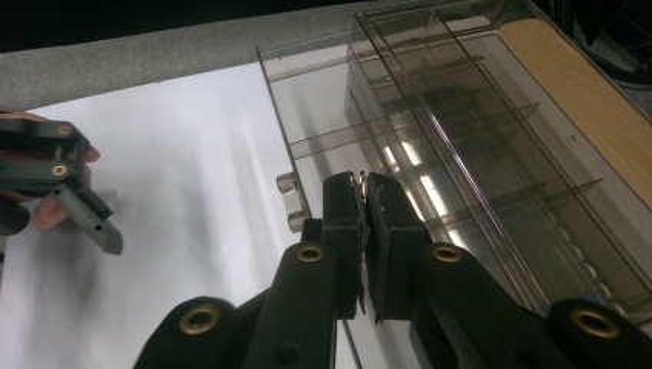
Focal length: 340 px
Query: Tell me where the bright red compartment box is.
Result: The box is see-through and smoky grey, not red; it's on the right.
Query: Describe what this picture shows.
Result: A black gripper points toward a see-through, smoky box with compartments on a white surface, while part of a hand and another dark gripper appear at the left.
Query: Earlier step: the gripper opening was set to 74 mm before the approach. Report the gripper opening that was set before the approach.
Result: 74 mm
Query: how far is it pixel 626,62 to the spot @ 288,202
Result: roughly 161.8 cm
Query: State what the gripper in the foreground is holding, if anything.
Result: Its jaws are nearly closed, and no object can be clearly made out between them.
